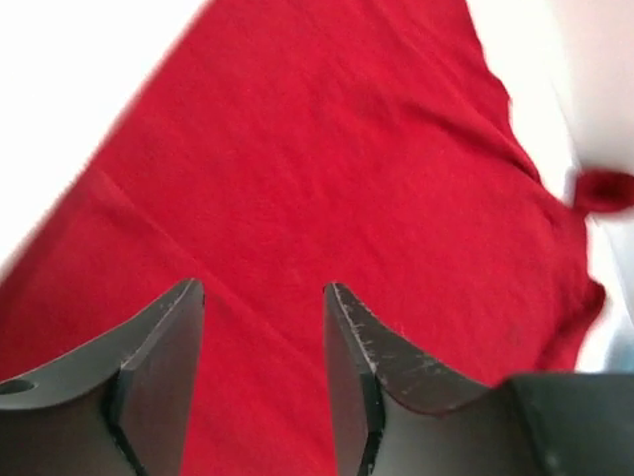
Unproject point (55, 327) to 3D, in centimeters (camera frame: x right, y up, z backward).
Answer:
(-10.4, -3.6, -19.9)

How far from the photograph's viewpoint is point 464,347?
17.30 inches

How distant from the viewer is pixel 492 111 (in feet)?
1.446

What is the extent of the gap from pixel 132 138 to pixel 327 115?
125mm

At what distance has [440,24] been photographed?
0.383 m

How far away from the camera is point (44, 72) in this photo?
191mm

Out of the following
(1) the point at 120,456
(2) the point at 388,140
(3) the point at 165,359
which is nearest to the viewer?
(1) the point at 120,456

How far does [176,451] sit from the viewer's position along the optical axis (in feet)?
0.363

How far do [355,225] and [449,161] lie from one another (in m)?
0.118

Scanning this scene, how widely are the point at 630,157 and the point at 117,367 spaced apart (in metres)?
0.613

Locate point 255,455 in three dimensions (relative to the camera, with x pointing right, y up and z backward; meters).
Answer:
(-0.033, -0.117, -0.278)

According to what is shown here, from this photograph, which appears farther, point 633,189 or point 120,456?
point 633,189

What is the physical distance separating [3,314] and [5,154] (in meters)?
0.059

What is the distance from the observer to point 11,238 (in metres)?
0.186

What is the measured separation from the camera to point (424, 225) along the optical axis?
0.385 metres

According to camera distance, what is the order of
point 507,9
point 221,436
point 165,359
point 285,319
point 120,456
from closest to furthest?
point 120,456 < point 165,359 < point 221,436 < point 285,319 < point 507,9

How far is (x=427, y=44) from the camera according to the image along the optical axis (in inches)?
14.66

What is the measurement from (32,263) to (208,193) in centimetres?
8.6

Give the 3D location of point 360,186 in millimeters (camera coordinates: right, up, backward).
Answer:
(27, 32, -331)

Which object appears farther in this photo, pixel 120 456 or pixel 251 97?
pixel 251 97

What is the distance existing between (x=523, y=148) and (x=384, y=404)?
1.537 feet

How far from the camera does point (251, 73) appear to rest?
10.41 inches
